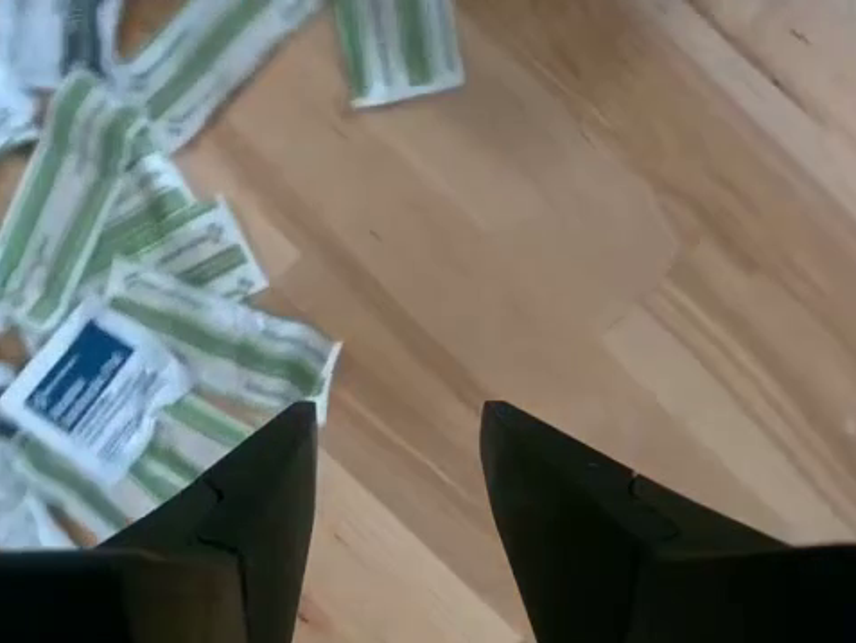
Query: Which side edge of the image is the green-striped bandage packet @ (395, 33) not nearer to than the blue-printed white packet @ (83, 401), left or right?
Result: left
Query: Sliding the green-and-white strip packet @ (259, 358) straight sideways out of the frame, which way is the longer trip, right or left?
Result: right
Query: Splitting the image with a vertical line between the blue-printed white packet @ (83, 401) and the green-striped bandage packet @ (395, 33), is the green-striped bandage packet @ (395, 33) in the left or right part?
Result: right
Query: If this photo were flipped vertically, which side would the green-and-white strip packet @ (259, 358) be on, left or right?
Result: left
